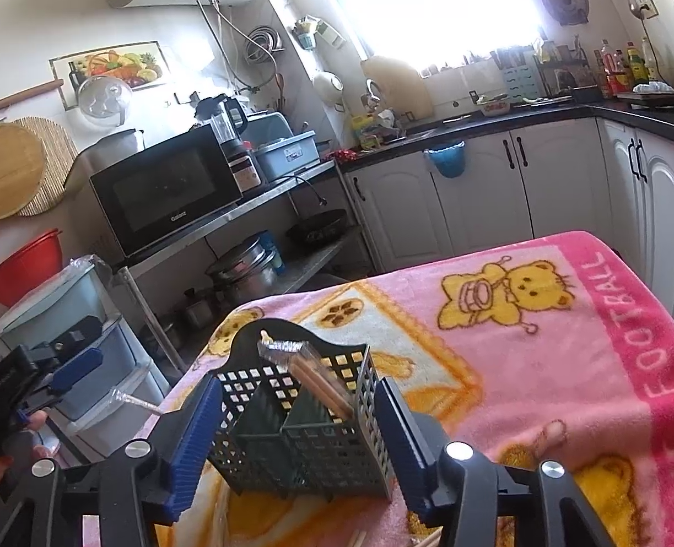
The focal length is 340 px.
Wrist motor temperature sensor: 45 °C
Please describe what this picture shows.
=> The picture shows a robotic gripper in front of a dark perforated basket containing wrapped sticks, on a surface covered with a colourful bear-patterned blanket, with cabinets, a microwave and cookware in the background.
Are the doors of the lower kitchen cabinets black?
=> No, the cabinet doors are white.
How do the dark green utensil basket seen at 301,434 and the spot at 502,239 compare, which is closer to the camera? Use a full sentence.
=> Comparing how far the dark green utensil basket seen at 301,434 and the spot at 502,239 are from the camera, the nearer is the dark green utensil basket seen at 301,434.
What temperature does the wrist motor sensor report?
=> It reports 45 °C.
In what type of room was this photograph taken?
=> The photograph was taken in a kitchen.
